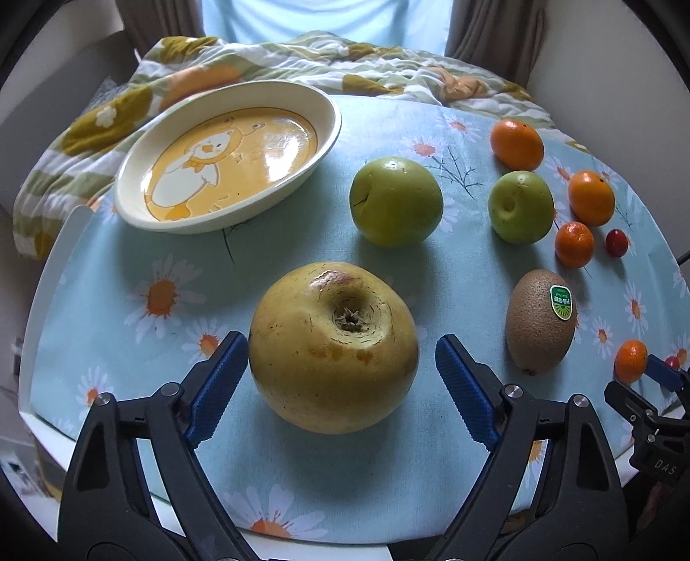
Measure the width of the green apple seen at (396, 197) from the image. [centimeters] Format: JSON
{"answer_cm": 5.2}

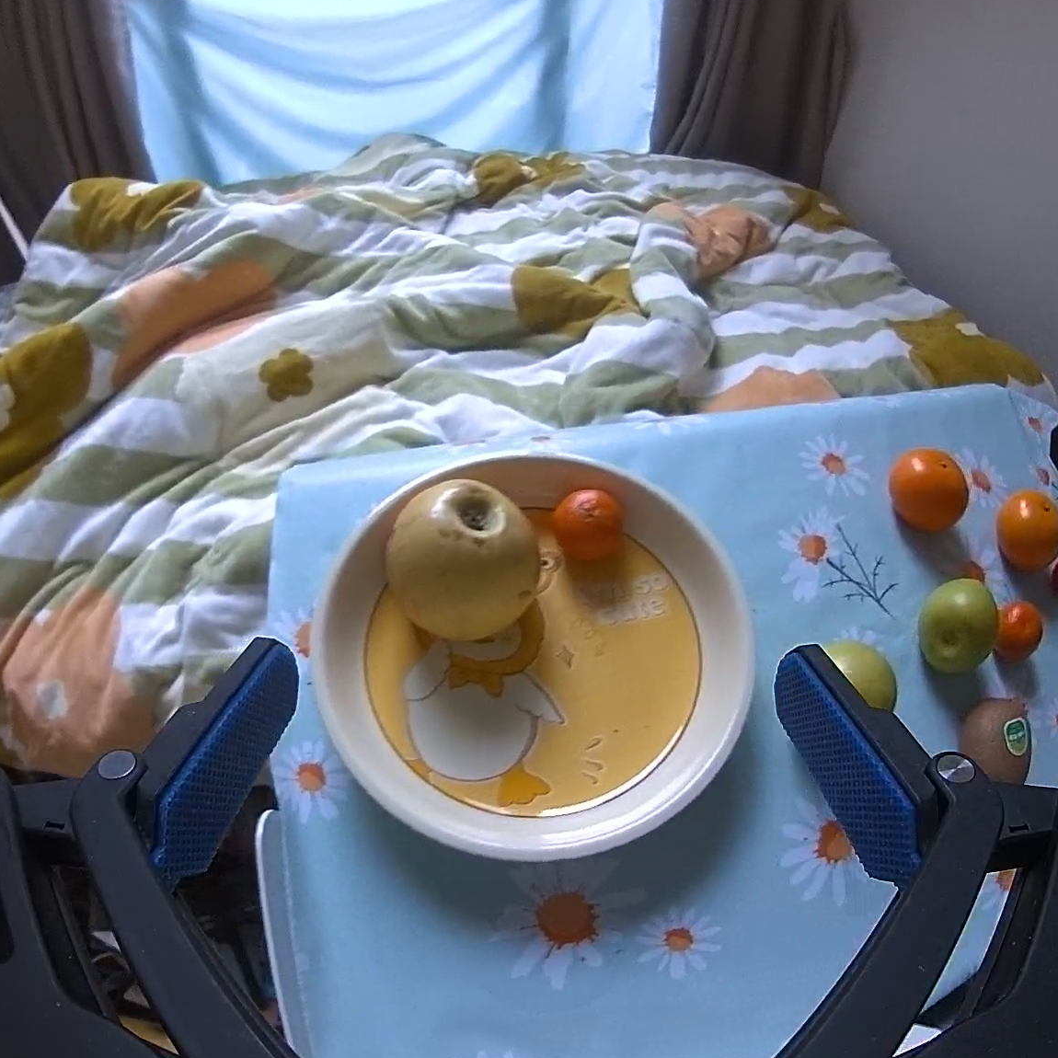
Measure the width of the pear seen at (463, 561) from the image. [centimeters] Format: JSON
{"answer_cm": 6.7}

